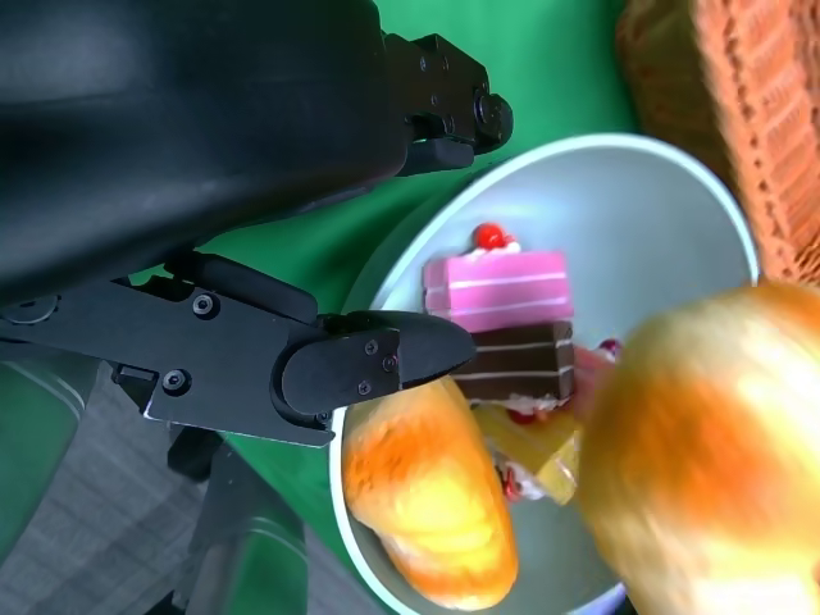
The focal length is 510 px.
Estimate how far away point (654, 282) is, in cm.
24.4
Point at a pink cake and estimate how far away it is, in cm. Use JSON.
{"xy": [500, 286], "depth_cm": 22.7}
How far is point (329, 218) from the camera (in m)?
0.23
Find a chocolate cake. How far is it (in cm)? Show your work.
Pixel: (519, 363)
Edge pixels: (511, 327), (515, 397)
Apparent span = √((515 − 511)² + (397 − 327)²) = 70 px
Real span ≈ 3.1 cm
Depth = focal length × real span / apparent span = 510 × 3.1 / 70 = 22.6 cm
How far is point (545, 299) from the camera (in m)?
0.23
